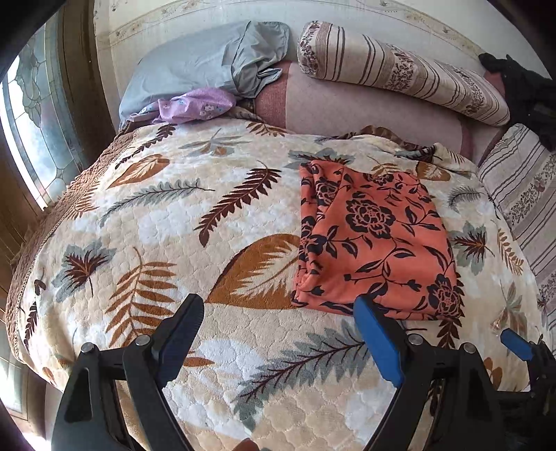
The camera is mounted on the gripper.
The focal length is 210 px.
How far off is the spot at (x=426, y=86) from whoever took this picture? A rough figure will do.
About 0.35 meters.
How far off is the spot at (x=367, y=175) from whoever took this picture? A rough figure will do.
About 0.35 meters.
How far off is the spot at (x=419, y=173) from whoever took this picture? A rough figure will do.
About 0.45 meters.
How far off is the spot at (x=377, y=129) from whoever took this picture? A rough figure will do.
About 0.50 meters.
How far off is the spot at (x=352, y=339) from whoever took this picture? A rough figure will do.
About 0.21 meters.
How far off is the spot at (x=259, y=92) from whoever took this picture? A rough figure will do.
About 0.54 meters.
